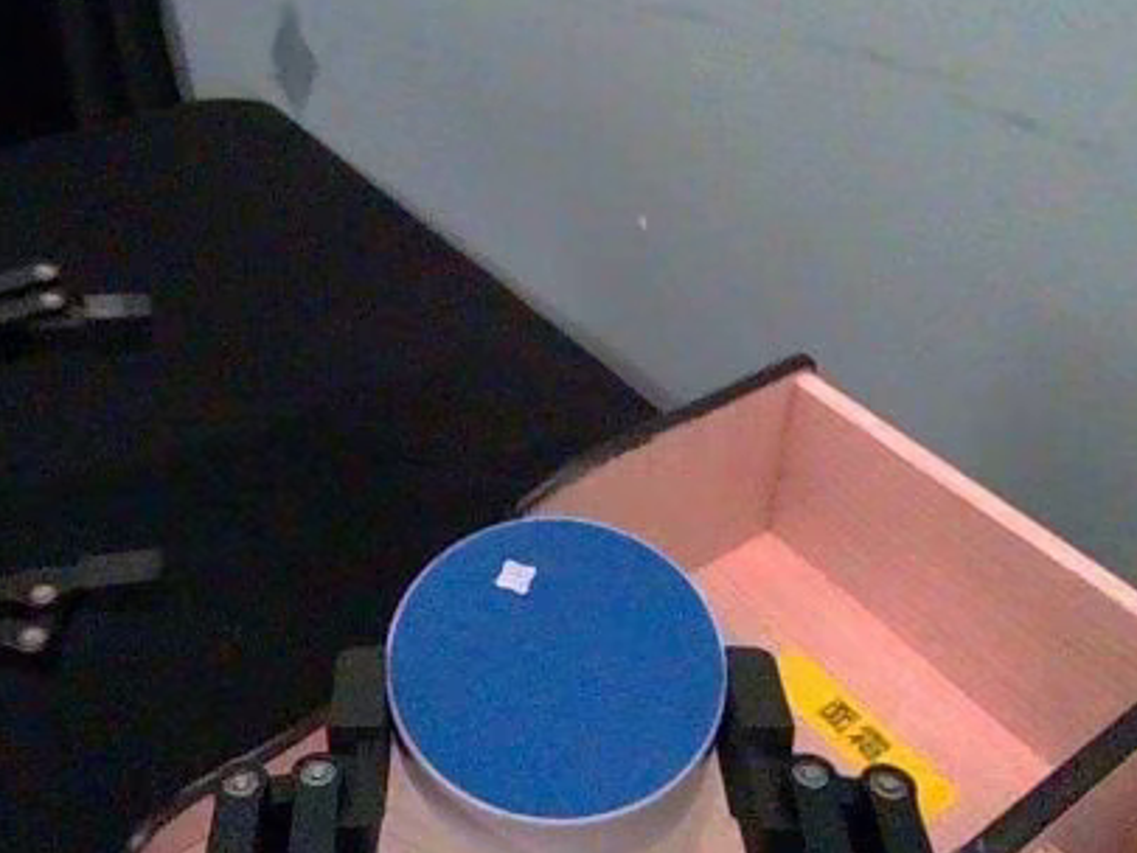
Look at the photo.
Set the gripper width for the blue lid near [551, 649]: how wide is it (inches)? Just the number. 1.8
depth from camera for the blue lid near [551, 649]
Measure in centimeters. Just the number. 15.5
